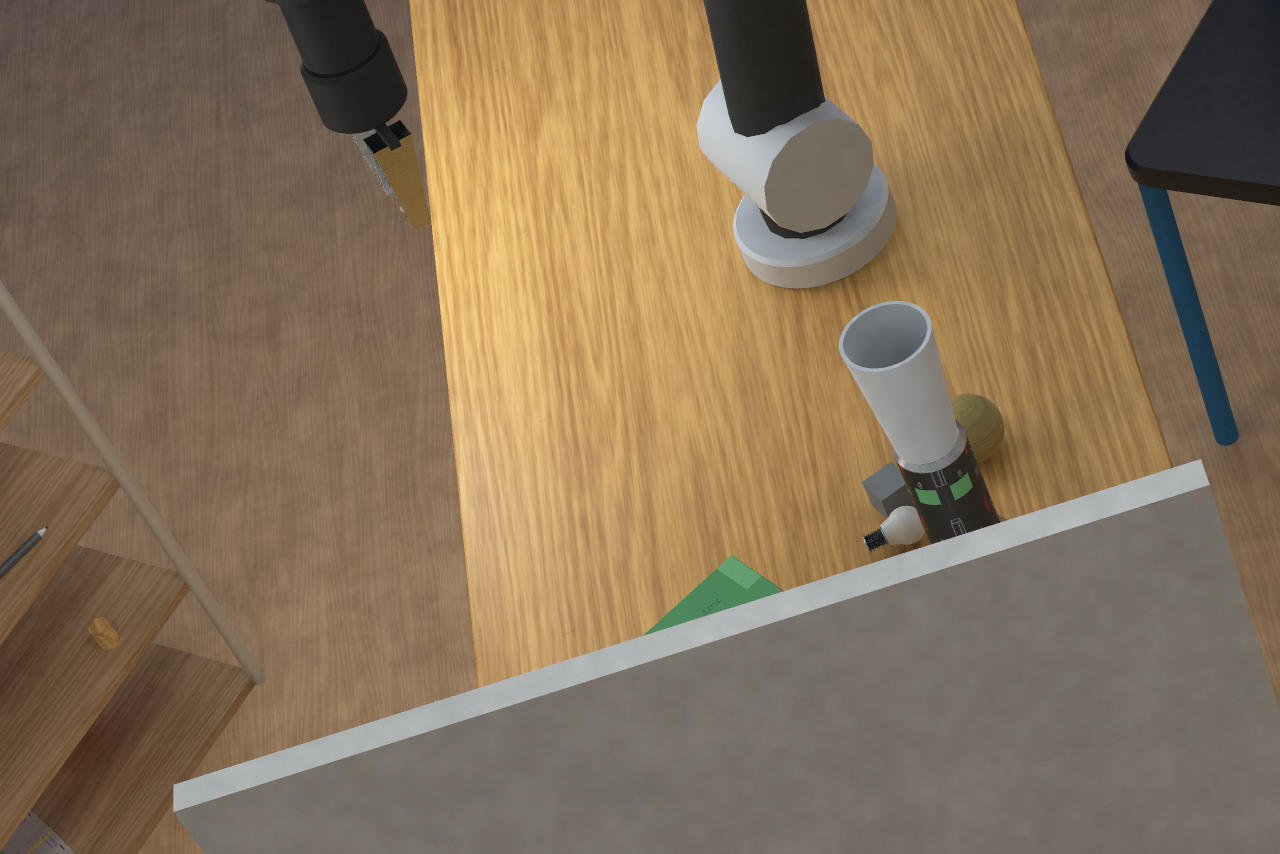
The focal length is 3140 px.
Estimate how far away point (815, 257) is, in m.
2.724
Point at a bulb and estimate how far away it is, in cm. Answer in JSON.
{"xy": [896, 529], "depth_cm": 249.4}
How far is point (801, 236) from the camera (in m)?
2.743
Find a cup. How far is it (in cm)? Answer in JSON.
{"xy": [902, 378], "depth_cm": 212.7}
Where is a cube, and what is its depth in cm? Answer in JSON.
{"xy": [887, 490], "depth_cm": 251.9}
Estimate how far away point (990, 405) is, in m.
2.521
